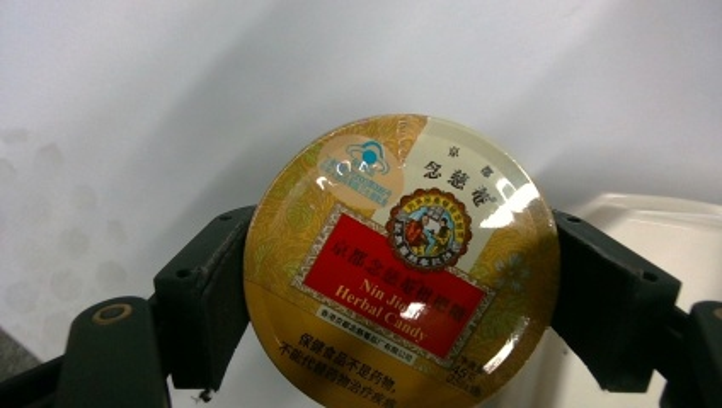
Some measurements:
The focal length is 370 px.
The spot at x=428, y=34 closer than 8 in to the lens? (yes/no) yes
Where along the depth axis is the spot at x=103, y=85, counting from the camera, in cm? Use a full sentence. Along the camera's viewing axis, the spot at x=103, y=85 is 13.3 cm out.
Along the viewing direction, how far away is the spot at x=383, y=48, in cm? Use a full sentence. From the viewpoint of this photo, the spot at x=383, y=48 is 13.3 cm away.
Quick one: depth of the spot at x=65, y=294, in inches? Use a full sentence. The spot at x=65, y=294 lies at roughly 5.6 in from the camera.
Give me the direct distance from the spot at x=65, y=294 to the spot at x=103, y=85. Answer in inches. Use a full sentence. A straight line from the spot at x=65, y=294 to the spot at x=103, y=85 would be 3.2 in long.
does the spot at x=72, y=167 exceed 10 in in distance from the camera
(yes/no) no
